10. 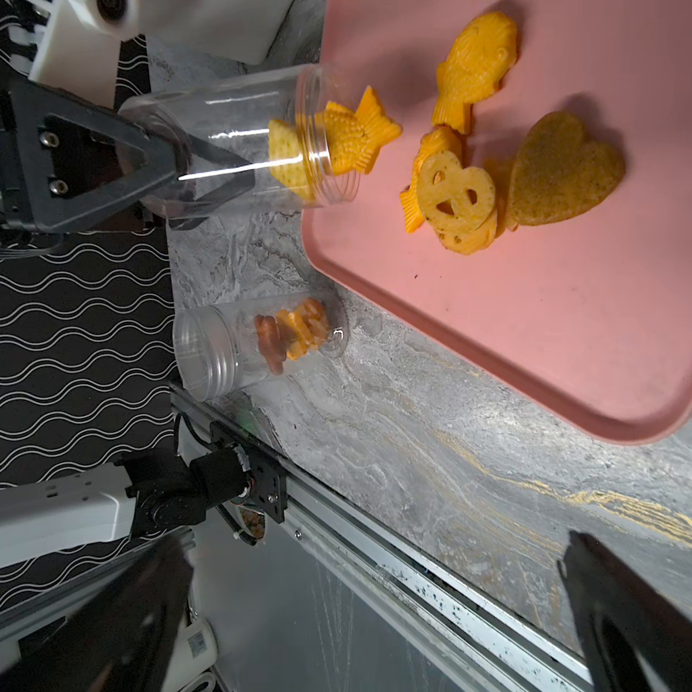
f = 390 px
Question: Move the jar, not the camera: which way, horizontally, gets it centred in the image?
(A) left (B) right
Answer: B

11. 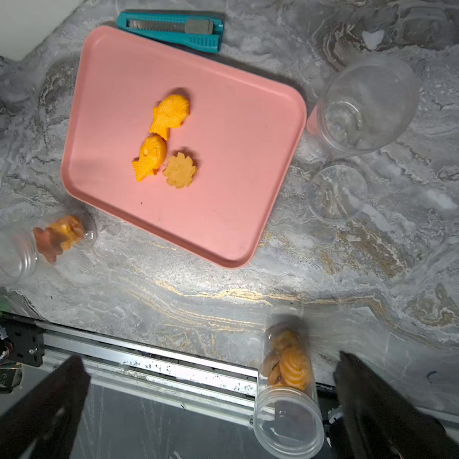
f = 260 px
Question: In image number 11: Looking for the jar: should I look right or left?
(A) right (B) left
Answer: B

